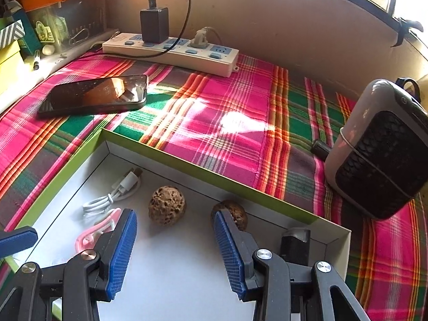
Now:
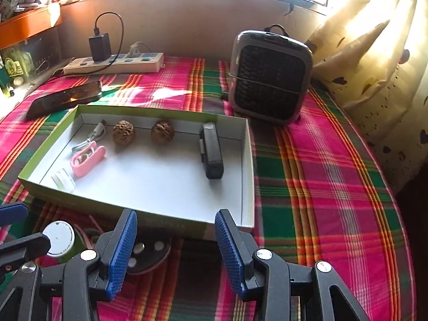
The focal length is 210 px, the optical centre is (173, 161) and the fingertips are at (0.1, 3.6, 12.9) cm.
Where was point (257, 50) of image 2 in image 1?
[397, 124]
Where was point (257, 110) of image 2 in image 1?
[356, 197]
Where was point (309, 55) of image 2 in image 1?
out of view
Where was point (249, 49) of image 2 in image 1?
[385, 116]
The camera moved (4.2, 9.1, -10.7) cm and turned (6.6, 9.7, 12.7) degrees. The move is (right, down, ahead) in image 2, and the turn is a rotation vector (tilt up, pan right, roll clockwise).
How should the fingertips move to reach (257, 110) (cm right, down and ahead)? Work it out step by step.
In image 1: (356, 197)
Lens distortion: significant, but it mostly cancels in the depth
Without the rotation = (356, 197) rotated by (-6.6, -9.7, -12.7) degrees = (309, 183)
Shift in y = 183 - 110 = 73 px
Pixels from centre = 183 - 161 = 22 px
Depth = (focal length * move down - pixels from centre * move ahead) / shift = (210 * 9.1 - 22 * (-10.7)) / 73 = (1911 - (-235.4)) / 73 = 2146.4 / 73 = 29.4 cm
Right of the camera ≈ 12.7 cm
Down from the camera ≈ -7.7 cm
Offset = (right, down, depth) - fingertips = (12.7, -7.7, 29.4) - (0.1, 3.6, 12.9) = (12.6, -11.3, 16.5) cm
Would closing now pinch that exact spot? no
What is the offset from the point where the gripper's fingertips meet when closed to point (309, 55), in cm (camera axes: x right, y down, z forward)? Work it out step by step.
In image 1: out of view, so can't triangulate
Depth by eye ≈ 20.8 cm
Right of the camera ≈ 17.9 cm
Down from the camera ≈ -14.0 cm
Offset = (right, down, depth) - fingertips = (17.9, -14.0, 20.8) - (0.1, 3.6, 12.9) = (17.8, -17.6, 7.9) cm
Would closing now pinch that exact spot? no
